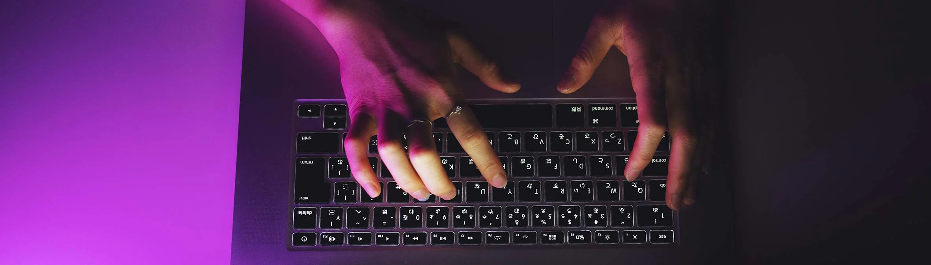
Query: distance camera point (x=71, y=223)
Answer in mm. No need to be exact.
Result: 412 mm
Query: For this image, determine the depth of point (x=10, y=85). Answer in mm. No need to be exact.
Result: 423 mm
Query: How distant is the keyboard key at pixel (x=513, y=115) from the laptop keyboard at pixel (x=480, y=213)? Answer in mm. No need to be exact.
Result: 74 mm
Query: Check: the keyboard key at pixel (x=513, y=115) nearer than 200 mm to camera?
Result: no
